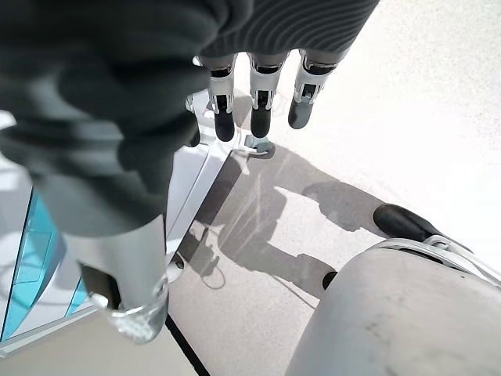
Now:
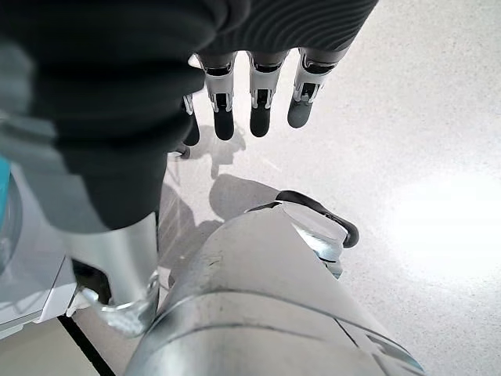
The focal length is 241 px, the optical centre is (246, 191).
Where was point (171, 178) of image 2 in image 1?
[252, 173]
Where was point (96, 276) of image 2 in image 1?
on the gripper
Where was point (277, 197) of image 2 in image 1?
[375, 210]
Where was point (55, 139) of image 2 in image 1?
on the gripper
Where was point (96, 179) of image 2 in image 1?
on the gripper
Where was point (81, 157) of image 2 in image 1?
on the gripper
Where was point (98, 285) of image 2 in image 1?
on the gripper
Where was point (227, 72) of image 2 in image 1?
on the gripper
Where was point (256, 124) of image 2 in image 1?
on the gripper
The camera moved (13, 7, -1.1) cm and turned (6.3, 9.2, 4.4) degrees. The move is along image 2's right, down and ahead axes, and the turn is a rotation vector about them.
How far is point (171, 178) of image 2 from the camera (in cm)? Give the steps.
Match in image 1: (252, 173)
Lens distortion: small
With the camera's turn undone = (252, 173) rotated by (-6.3, -9.2, -4.4) degrees = (213, 201)
Disparity in x = 213 - 171 = 42 px
Pixels from centre = 213 - 246 = -33 px
Depth = (focal length * move right - pixels from centre * move ahead) / disparity = (241 * 13 - (-33) * (-1.1)) / 42 = (3133 - 36.3) / 42 = 3096.7 / 42 = 73.7 cm
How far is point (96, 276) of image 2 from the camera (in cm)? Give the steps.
Match in image 1: it moves with the camera, so can't triangulate
Depth by eye ~ 6.3 cm
